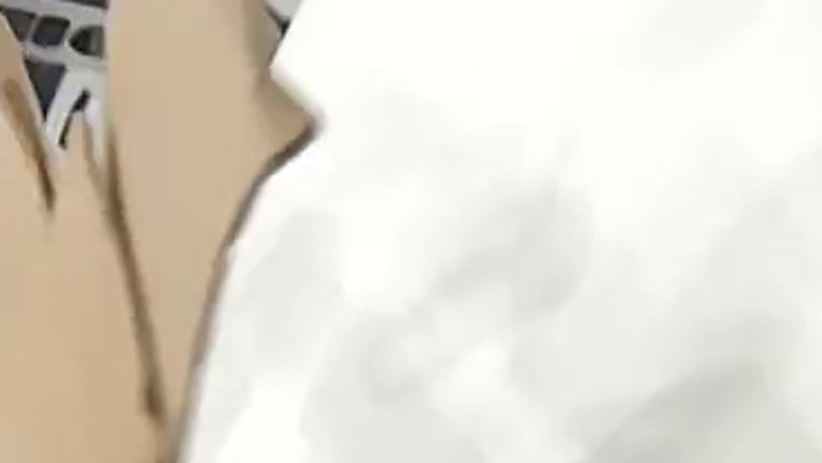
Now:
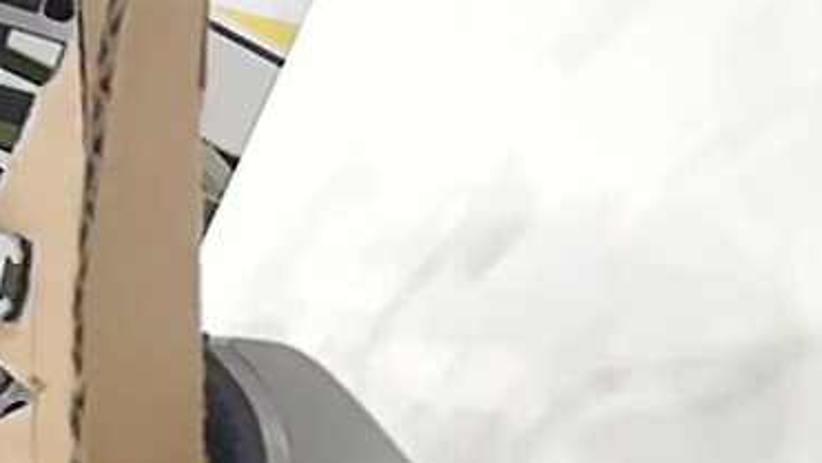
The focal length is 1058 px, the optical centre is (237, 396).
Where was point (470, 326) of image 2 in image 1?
[507, 208]
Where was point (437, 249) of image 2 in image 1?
[479, 132]
